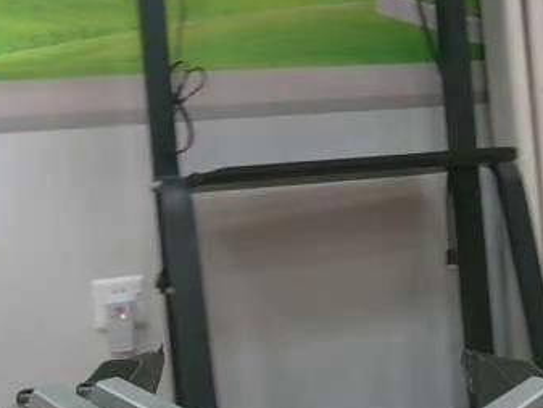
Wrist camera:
I'd like to know the distance between the spot at <179, 299> and the spot at <42, 26>. In millimeters, please. Just the number. -> 542
quick check: the spot at <179, 299> or the spot at <36, 134> closer to cam? -> spot at <179, 299>
How far are the spot at <16, 355> and the spot at <36, 134> from each other (millimeters)? Just the number. -> 364
Distance of the spot at <128, 92> from the lens (millimeters)? Just the number. -> 1077
Please tell me the depth of the spot at <42, 26> as seen from the camera. In millimeters, please. Just the number. -> 1048
